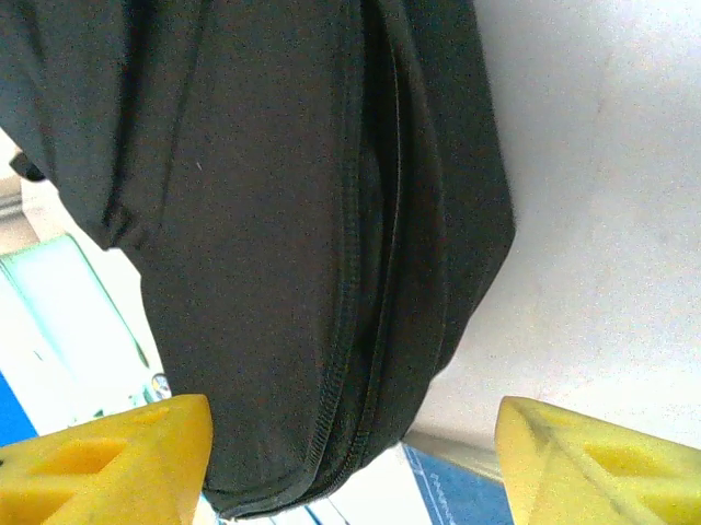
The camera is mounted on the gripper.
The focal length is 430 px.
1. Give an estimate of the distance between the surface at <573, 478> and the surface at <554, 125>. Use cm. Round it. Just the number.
10
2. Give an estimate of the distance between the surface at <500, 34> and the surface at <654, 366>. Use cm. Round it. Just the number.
11
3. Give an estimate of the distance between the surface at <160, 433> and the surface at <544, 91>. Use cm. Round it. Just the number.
13
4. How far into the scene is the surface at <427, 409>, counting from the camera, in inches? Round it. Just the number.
9
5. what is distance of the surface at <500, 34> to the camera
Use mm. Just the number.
128
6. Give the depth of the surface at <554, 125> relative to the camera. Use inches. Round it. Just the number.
5
